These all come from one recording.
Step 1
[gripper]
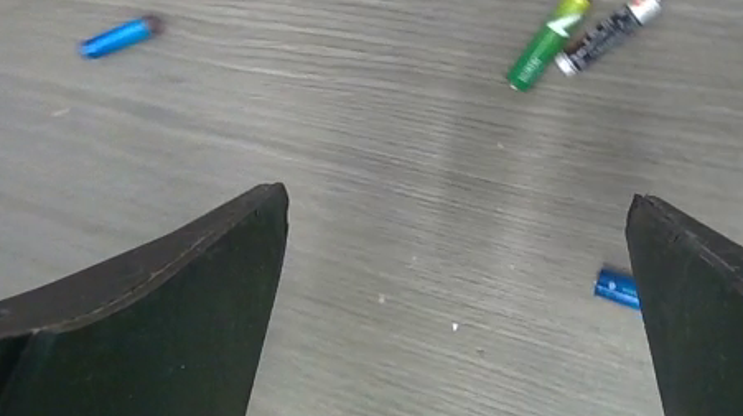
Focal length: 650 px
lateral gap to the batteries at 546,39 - 32 millimeters to the right.
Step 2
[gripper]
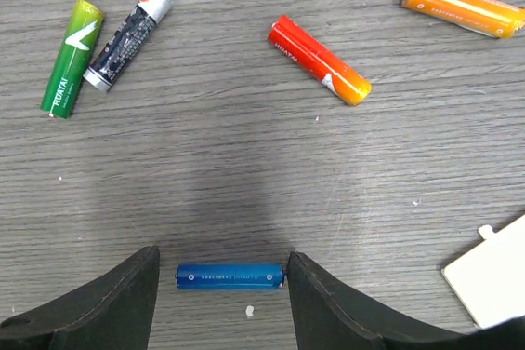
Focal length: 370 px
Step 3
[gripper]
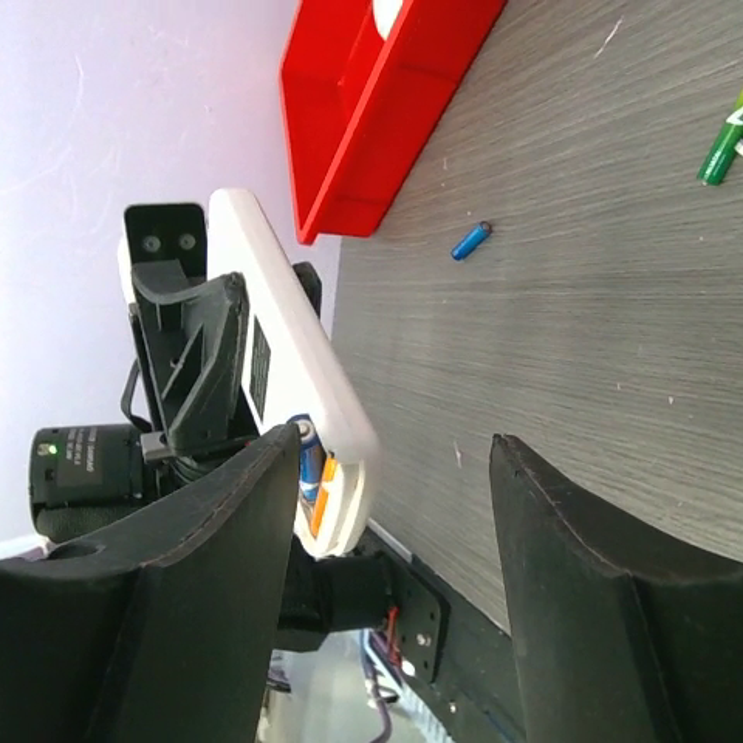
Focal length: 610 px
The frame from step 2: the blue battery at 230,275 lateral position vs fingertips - 4 millimeters to the right.
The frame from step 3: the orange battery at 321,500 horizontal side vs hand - Left.
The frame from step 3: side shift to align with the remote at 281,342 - 33 millimeters to the left.
